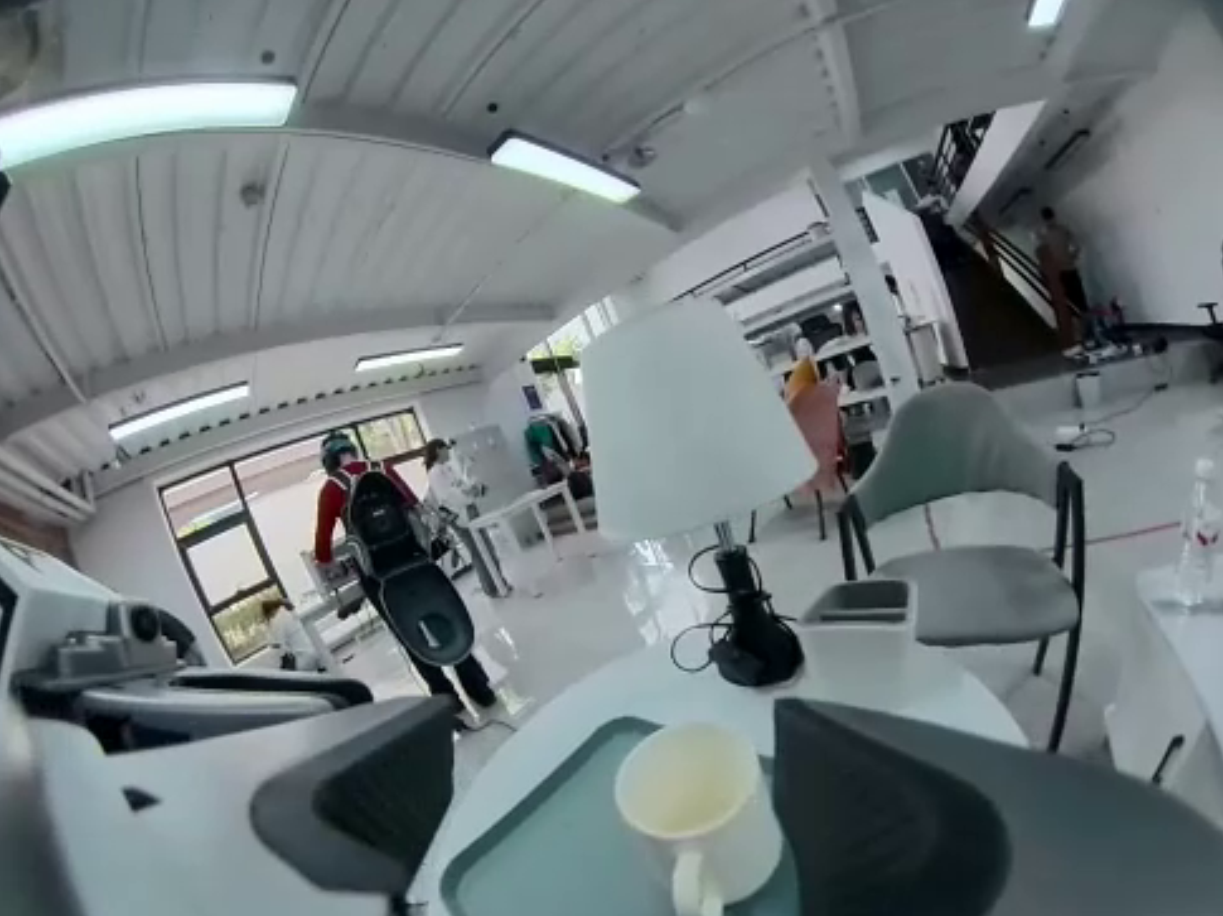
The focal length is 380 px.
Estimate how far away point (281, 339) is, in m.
2.321
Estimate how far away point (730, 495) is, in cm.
26.2
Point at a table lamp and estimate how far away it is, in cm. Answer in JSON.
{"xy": [697, 437], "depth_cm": 26.7}
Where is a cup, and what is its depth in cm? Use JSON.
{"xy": [689, 788], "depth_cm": 18.0}
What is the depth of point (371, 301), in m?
2.731
